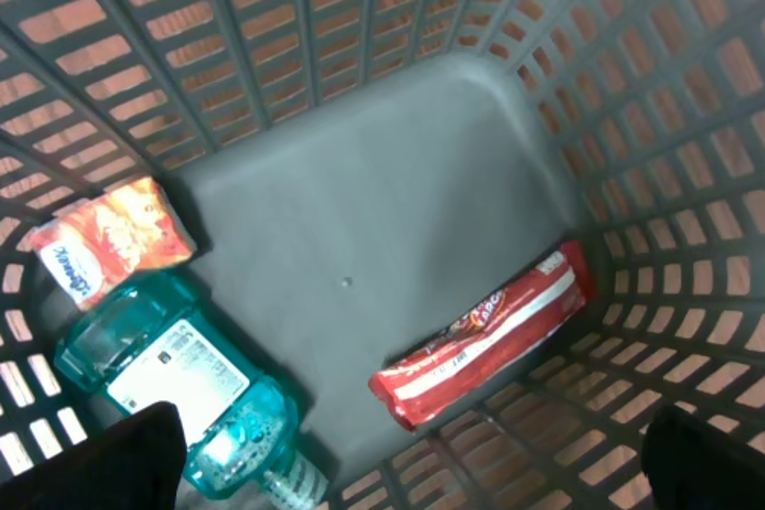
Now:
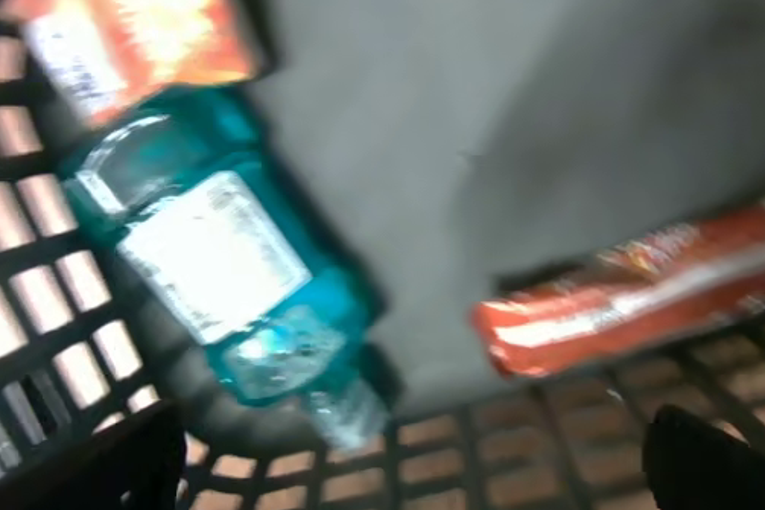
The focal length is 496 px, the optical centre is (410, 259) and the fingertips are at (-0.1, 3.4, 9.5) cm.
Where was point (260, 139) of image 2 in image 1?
[200, 298]
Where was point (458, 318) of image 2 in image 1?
[366, 394]
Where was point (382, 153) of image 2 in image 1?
[287, 290]
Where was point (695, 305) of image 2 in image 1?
[517, 340]
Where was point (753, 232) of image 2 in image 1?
[535, 285]
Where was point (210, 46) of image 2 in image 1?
[162, 243]
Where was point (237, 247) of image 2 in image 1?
[193, 372]
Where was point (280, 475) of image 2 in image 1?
out of view
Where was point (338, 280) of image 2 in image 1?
[272, 384]
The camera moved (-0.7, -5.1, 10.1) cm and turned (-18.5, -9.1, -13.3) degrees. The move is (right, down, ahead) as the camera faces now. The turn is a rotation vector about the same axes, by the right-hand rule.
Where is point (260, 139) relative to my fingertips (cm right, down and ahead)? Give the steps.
In image 1: (200, 298)
Lens distortion: small
Corrected for the turn = (200, 298) rotated by (18.5, 9.1, 13.3) degrees = (296, 98)
Parallax in y = 98 - 139 = -41 px
Pixels from centre = 98 - 259 = -161 px
Depth = (focal length * move down - pixels from centre * move ahead) / parallax = (496 * (-5.1) - (-161) * 10.1) / (-41) = (-2529.6 - (-1626.1)) / (-41) = -903.5 / (-41) = 22.0 cm
Right of the camera = (x - centre x) * depth / focal length = (260 - 410) * 22.0 / 496 = -6.7 cm
Down from the camera = (y - centre y) * depth / focal length = (139 - 259) * 22.0 / 496 = -5.3 cm
Offset = (right, down, depth) - fingertips = (-6.7, -5.3, 22.0) - (-0.1, 3.4, 9.5) = (-6.6, -8.7, 12.5) cm
Between the fingers? no
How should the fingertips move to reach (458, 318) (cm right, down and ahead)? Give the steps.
In image 1: (366, 394)
Lens distortion: small
Corrected for the turn = (366, 394) rotated by (18.5, 9.1, 13.3) degrees = (435, 227)
Parallax in y = 227 - 318 = -91 px
Pixels from centre = 227 - 259 = -32 px
Depth = (focal length * move down - pixels from centre * move ahead) / parallax = (496 * (-5.1) - (-32) * 10.1) / (-91) = (-2529.6 - (-323.2)) / (-91) = -2206.4 / (-91) = 24.2 cm
Right of the camera = (x - centre x) * depth / focal length = (458 - 410) * 24.2 / 496 = 2.3 cm
Down from the camera = (y - centre y) * depth / focal length = (318 - 259) * 24.2 / 496 = 2.9 cm
Offset = (right, down, depth) - fingertips = (2.3, 2.9, 24.2) - (-0.1, 3.4, 9.5) = (2.4, -0.5, 14.7) cm
Between the fingers? no
